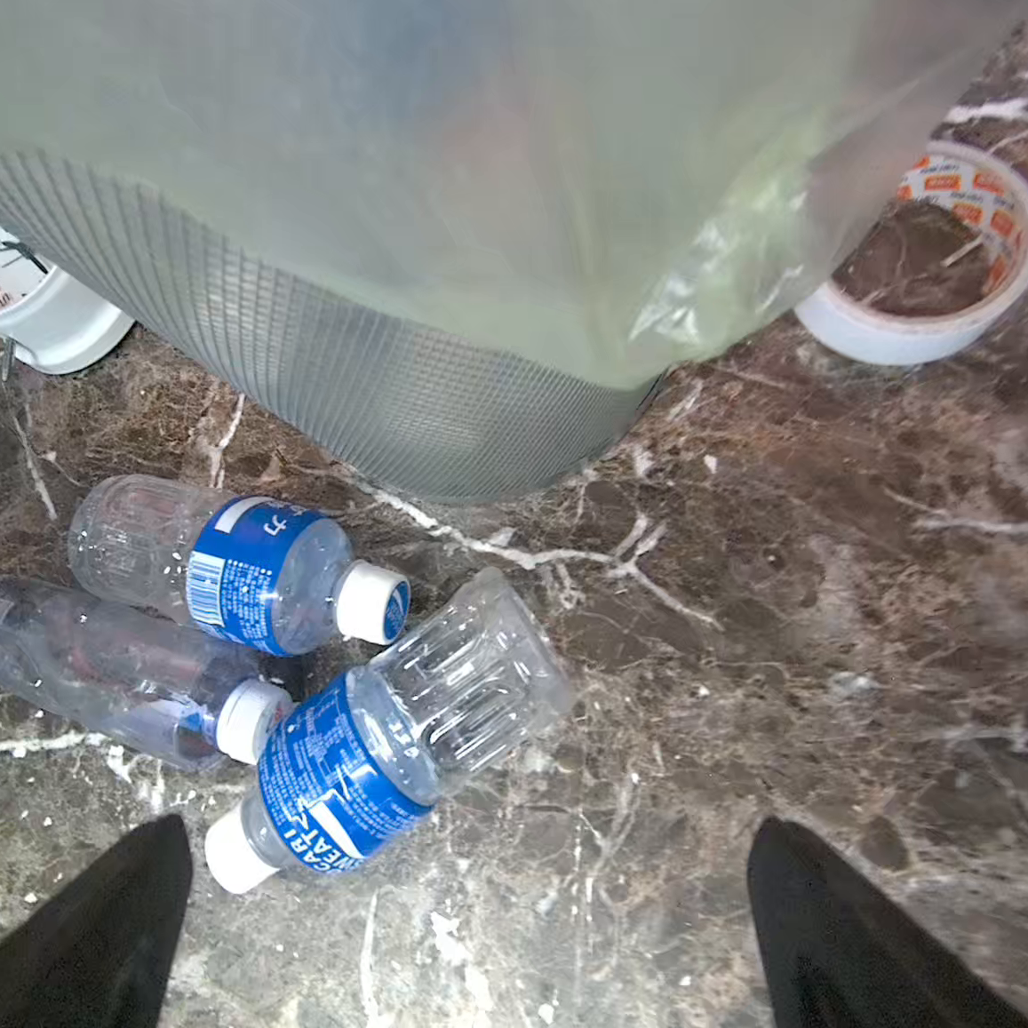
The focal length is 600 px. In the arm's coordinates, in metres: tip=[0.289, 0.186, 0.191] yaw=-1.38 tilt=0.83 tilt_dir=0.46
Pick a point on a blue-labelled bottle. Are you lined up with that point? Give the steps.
Blue-labelled bottle: at (243, 567)
Spot straight below the gripper: (571, 772)
Offset right in the image: about -0.125 m
Offset up in the image: about 0.077 m
Image right, in the arm's axes = (cos(yaw), sin(yaw)) = (cos(-1.38), sin(-1.38)) = (0.190, -0.982)
Image up, in the arm's axes = (-sin(yaw), cos(yaw)) = (0.982, 0.190)
Move = offset right * image right + offset up * image up = -0.125 * (0.190, -0.982) + 0.077 * (0.982, 0.190) = (0.052, 0.137) m
Goal = tip + move = (0.289, 0.186) + (0.052, 0.137) = (0.341, 0.323) m
Distance to move = sqrt(0.052^2 + 0.137^2) = 0.147 m
Lined up (within 0.02 m)? 0.147 >= 0.02, so no
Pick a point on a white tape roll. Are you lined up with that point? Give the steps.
White tape roll: at (960, 178)
Spot straight below the gripper: (571, 772)
Offset right in the image: about 0.188 m
Offset up in the image: about 0.234 m
Image right, in the arm's axes = (cos(yaw), sin(yaw)) = (cos(-1.38), sin(-1.38)) = (0.190, -0.982)
Image up, in the arm's axes = (-sin(yaw), cos(yaw)) = (0.982, 0.190)
Move = offset right * image right + offset up * image up = 0.188 * (0.190, -0.982) + 0.234 * (0.982, 0.190) = (0.266, -0.140) m
Goal = tip + move = (0.289, 0.186) + (0.266, -0.140) = (0.555, 0.046) m
Distance to move = sqrt(0.266^2 + (-0.140)^2) = 0.301 m
Lined up (within 0.02 m)? 0.301 >= 0.02, so no
